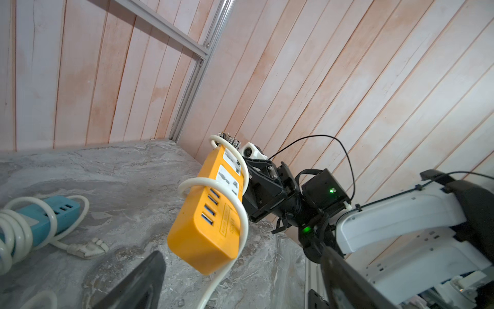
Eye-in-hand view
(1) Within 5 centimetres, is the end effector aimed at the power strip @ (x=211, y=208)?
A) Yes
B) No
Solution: A
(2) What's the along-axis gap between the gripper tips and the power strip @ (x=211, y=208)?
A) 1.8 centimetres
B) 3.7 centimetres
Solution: B
